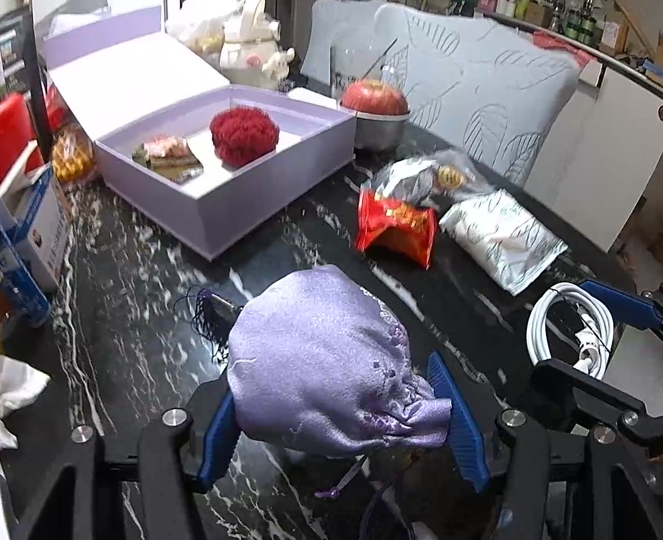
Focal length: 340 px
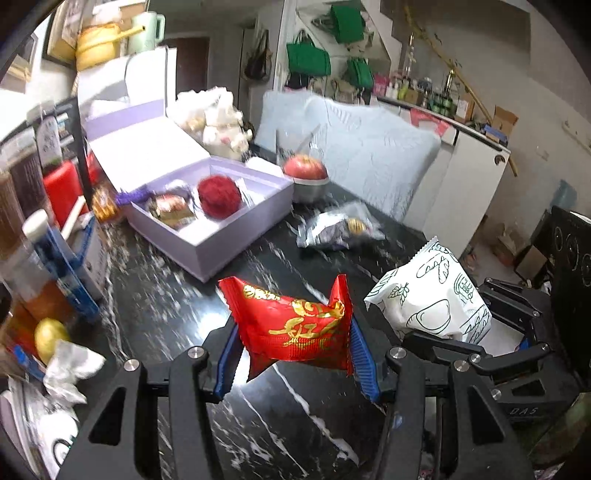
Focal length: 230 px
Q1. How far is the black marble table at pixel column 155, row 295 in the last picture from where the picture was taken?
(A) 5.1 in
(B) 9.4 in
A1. B

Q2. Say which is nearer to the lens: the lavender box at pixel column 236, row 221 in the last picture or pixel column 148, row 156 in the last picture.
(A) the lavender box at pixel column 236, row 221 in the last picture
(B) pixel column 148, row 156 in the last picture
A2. A

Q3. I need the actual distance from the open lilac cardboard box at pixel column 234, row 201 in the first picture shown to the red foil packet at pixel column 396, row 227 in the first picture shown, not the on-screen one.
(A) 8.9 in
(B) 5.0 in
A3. B

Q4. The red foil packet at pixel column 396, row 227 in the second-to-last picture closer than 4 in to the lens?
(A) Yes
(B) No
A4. B

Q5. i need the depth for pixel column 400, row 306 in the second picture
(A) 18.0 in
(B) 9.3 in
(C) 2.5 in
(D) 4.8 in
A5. D

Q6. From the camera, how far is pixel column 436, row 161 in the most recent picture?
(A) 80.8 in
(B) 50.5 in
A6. B

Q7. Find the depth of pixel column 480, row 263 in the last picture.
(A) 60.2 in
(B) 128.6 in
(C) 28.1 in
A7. A

